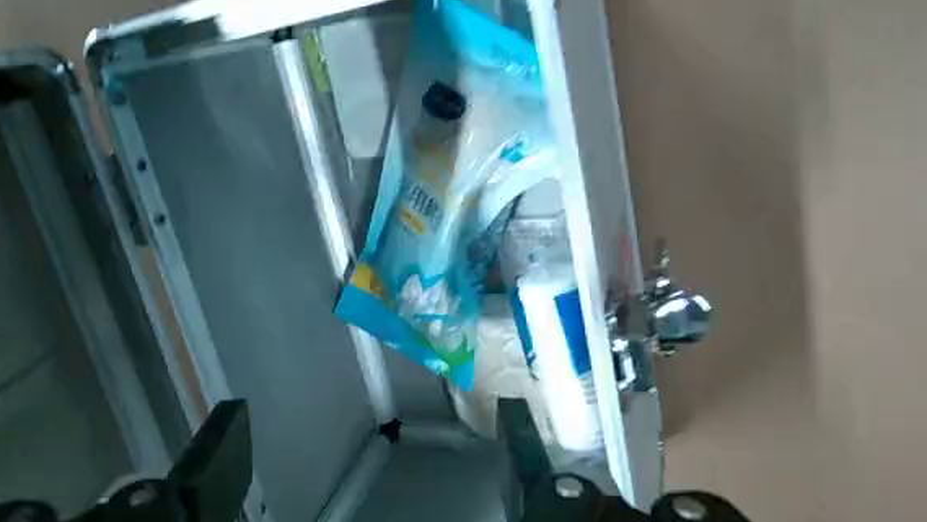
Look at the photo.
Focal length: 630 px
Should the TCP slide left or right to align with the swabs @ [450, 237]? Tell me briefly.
Right.
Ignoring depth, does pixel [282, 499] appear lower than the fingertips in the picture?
Yes.
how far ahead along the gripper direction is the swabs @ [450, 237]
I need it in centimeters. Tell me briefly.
Something like 13.9cm.
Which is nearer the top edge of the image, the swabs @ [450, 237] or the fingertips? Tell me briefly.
The swabs @ [450, 237] is closer to the top edge than the fingertips.
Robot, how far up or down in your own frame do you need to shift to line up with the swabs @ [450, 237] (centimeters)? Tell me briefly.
Roughly 2.1cm up.
